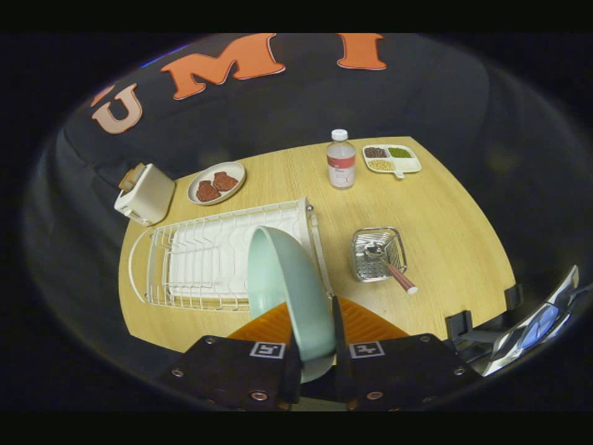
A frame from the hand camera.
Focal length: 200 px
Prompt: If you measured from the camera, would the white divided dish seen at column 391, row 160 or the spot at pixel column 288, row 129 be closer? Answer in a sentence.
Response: Between the spot at pixel column 288, row 129 and the white divided dish seen at column 391, row 160, the nearer to the camera turns out to be the white divided dish seen at column 391, row 160.

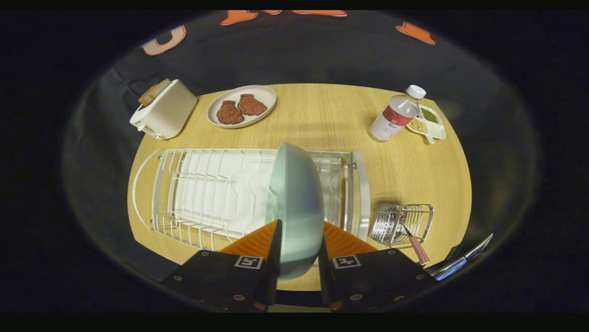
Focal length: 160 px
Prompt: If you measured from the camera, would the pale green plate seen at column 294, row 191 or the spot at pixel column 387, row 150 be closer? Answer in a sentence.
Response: Between the spot at pixel column 387, row 150 and the pale green plate seen at column 294, row 191, the nearer to the camera turns out to be the pale green plate seen at column 294, row 191.

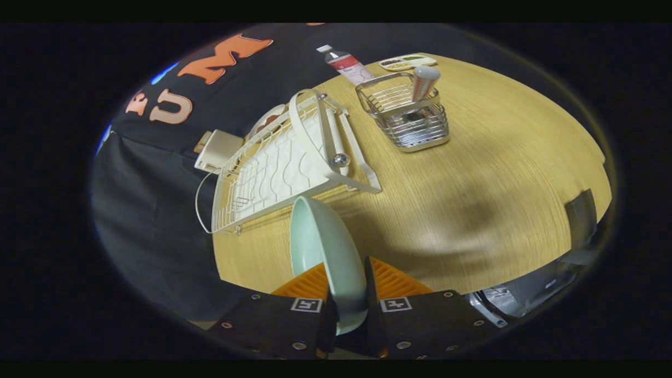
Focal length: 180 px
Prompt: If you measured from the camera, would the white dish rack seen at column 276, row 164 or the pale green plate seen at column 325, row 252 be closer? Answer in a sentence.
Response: Between the pale green plate seen at column 325, row 252 and the white dish rack seen at column 276, row 164, the nearer to the camera turns out to be the pale green plate.

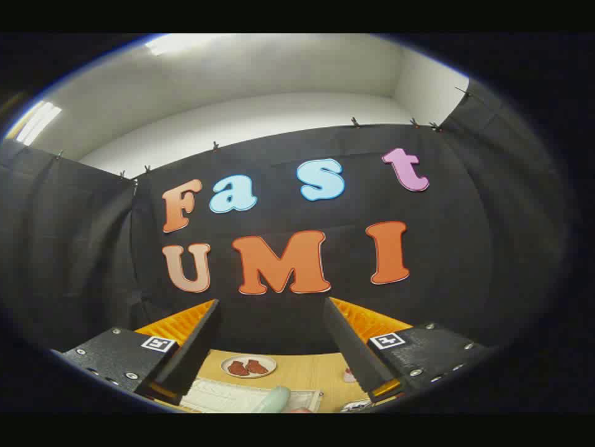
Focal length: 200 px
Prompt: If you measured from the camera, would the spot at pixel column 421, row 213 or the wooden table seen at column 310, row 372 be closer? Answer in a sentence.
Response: Between the wooden table seen at column 310, row 372 and the spot at pixel column 421, row 213, the nearer to the camera turns out to be the wooden table seen at column 310, row 372.

